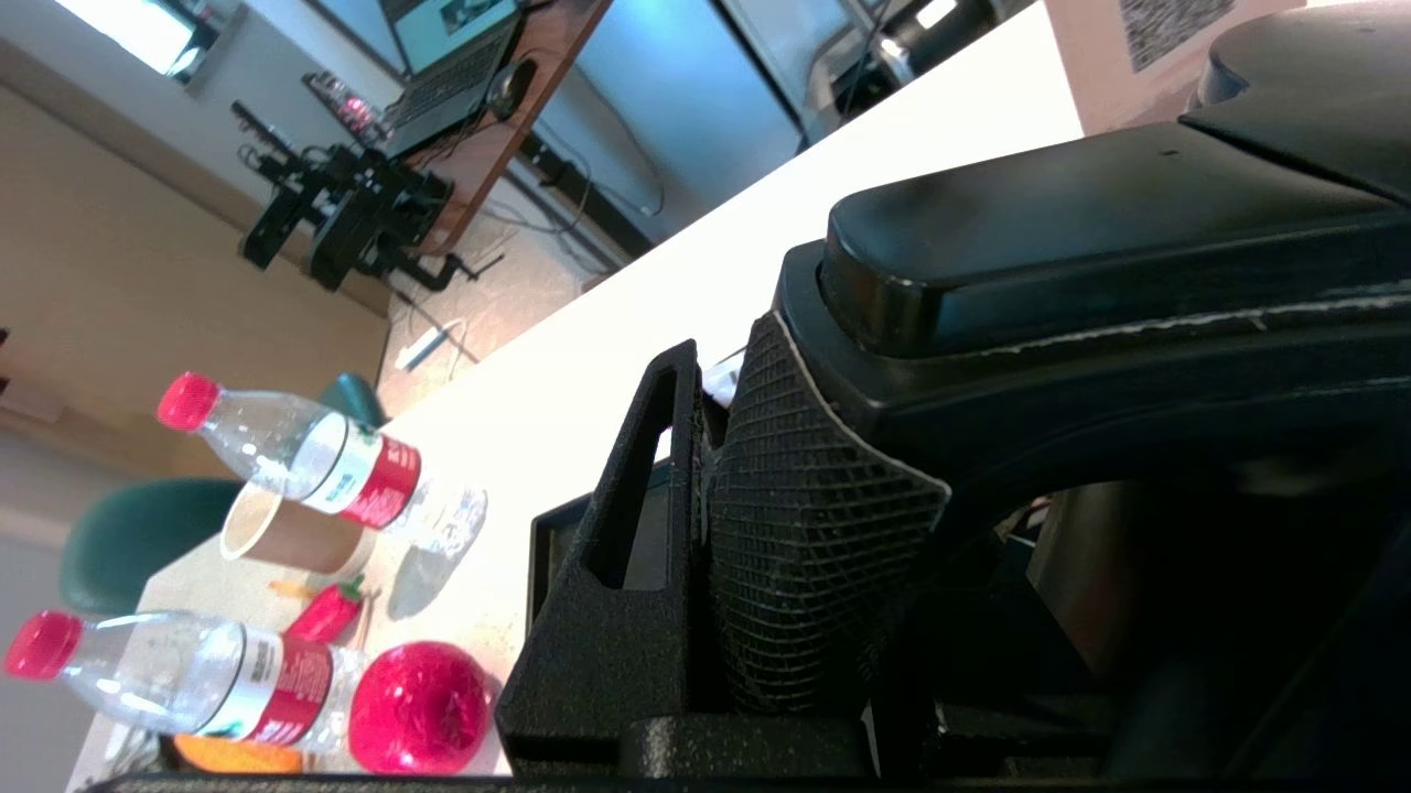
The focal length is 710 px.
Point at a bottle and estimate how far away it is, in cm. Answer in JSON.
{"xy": [179, 673], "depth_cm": 39.1}
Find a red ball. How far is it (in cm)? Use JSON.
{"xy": [419, 719], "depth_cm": 39.1}
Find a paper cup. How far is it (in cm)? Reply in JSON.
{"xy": [277, 532], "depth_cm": 54.3}
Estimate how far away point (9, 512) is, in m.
1.692
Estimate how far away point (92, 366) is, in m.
1.902
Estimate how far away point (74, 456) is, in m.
1.837
